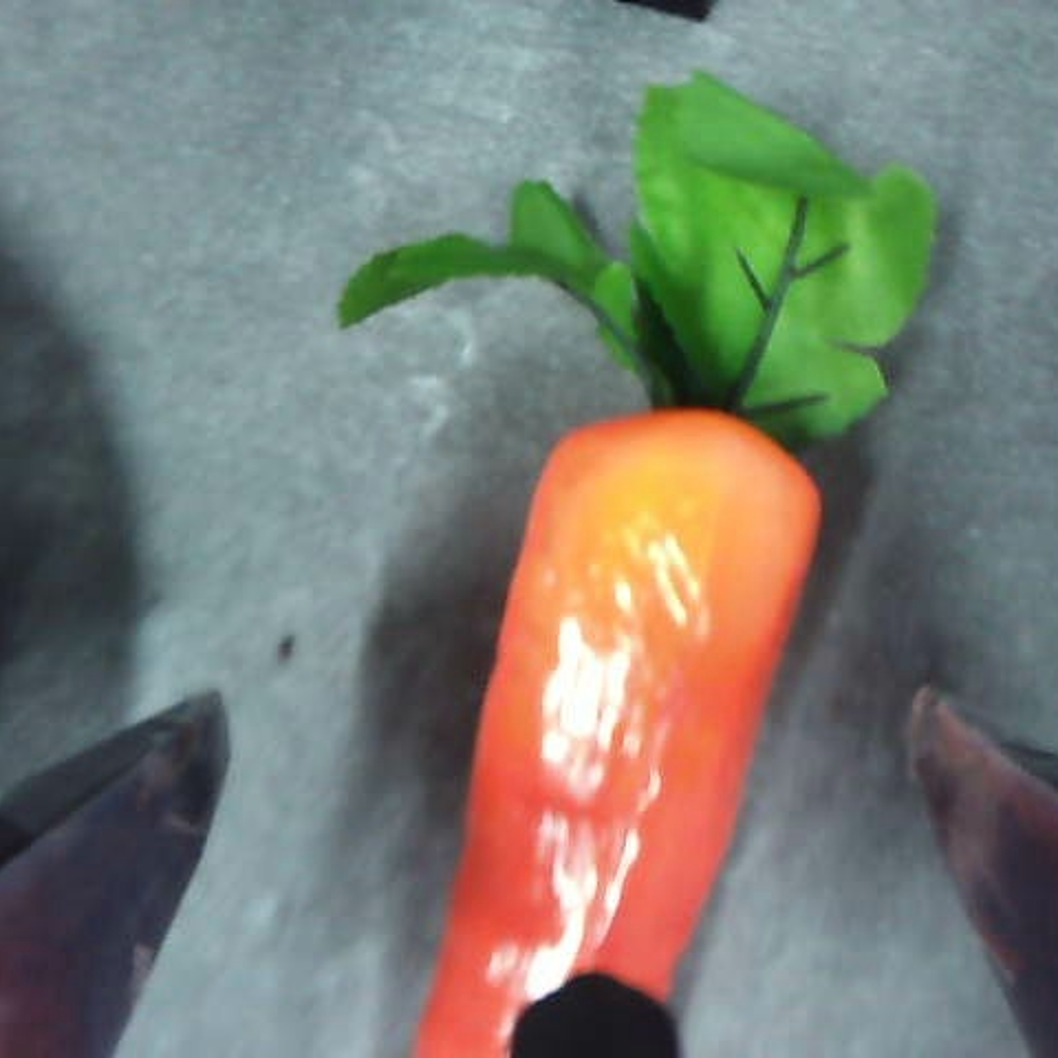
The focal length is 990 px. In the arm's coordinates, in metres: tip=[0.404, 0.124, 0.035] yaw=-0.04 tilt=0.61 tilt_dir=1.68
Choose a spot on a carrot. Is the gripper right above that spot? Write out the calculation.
Carrot: at (671, 541)
Spot straight below the gripper: (576, 717)
Gap right in the image ≈ 0.012 m
Gap up in the image ≈ 0.021 m
Image right, in the arm's axes = (cos(yaw), sin(yaw)) = (cos(-0.04), sin(-0.04)) = (0.999, -0.040)
Image up, in the arm's axes = (-sin(yaw), cos(yaw)) = (0.040, 0.999)
Move = gap right × image right + gap up × image up = 0.012 × (0.999, -0.040) + 0.021 × (0.040, 0.999) = (0.013, 0.020) m
New position = tip + move = (0.404, 0.124) + (0.013, 0.020) = (0.417, 0.144) m
Distance to move = √(0.013² + 0.020²) = 0.024 m
Lined up (within 0.02 m)? 0.024 ≥ 0.02, so no
